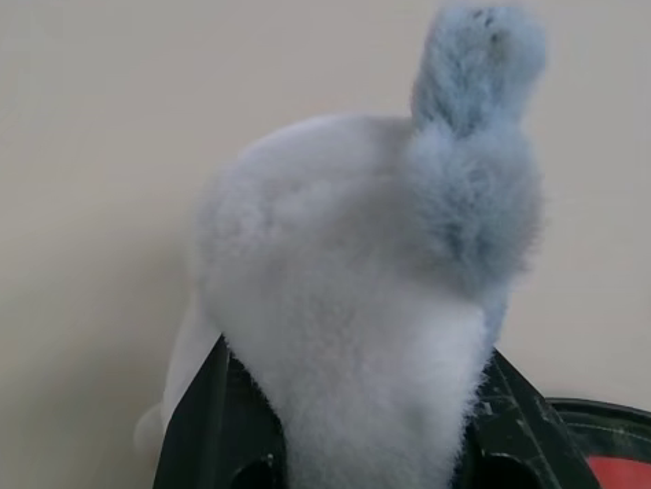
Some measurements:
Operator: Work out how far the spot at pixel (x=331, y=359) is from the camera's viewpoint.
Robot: 2.4 inches.
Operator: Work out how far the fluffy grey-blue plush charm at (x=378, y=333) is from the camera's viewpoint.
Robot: 2.4 inches.
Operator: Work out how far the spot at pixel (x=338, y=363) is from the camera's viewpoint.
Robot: 2.4 inches.
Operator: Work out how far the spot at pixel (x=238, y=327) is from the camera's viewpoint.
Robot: 2.8 inches.
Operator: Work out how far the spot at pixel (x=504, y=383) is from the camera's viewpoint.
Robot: 2.7 inches.
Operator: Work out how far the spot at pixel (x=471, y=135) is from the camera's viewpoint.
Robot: 2.5 inches.
